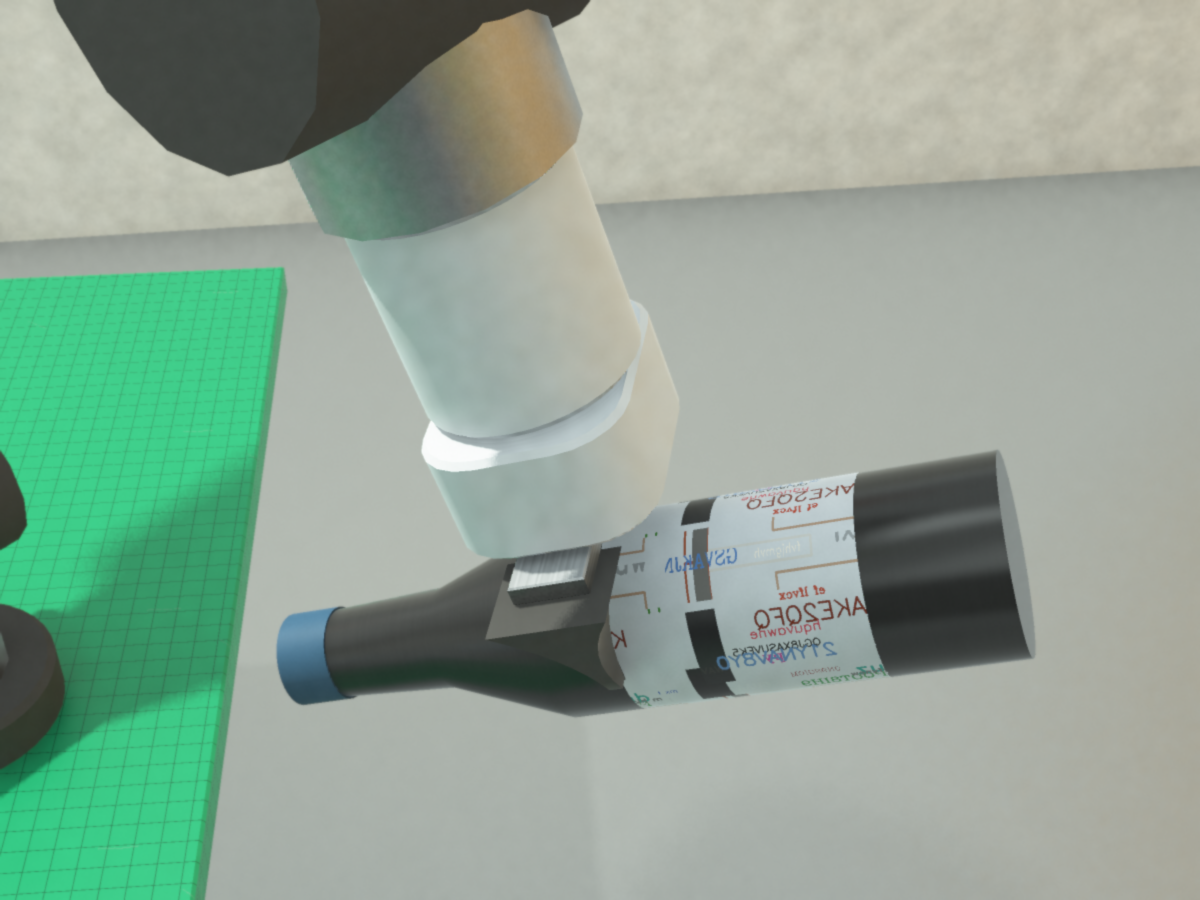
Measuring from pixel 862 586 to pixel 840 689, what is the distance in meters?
1.72

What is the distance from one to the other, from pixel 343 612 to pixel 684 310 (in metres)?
2.35

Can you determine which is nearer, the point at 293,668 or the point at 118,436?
the point at 293,668

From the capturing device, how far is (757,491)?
48.6cm

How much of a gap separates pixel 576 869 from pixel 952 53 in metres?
1.81

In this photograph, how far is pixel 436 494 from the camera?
2.45 metres

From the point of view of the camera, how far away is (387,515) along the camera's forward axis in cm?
241.4

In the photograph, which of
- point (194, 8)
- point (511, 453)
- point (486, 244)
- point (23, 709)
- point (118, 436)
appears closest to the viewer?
point (194, 8)

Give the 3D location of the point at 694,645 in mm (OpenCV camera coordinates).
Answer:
(27, 56, 470)

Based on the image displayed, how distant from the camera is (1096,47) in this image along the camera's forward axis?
10.120 ft

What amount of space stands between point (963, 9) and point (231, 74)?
2.84 meters

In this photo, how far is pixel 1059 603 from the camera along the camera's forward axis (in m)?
2.26

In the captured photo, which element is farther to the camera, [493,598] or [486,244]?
[493,598]

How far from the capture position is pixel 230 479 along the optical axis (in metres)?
1.15

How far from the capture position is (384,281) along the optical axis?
0.41 metres

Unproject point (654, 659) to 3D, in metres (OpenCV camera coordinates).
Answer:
(0.016, 0.060, 0.475)

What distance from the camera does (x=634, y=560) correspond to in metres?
0.48
